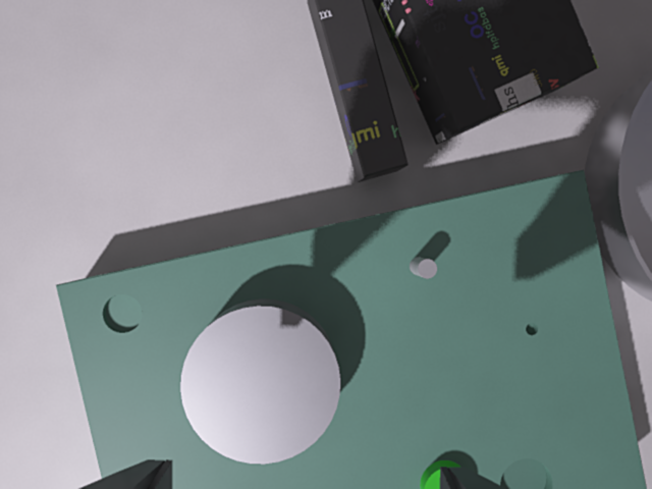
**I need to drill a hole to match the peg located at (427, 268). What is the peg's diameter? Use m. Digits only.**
0.007

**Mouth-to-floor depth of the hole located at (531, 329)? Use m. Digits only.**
0.004

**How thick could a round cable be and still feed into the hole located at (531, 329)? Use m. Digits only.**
0.005

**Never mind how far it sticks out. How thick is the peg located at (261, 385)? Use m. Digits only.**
0.054

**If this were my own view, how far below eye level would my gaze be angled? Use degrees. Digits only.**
87

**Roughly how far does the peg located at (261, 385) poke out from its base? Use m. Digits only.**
0.020

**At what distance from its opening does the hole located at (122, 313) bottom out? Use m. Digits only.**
0.003

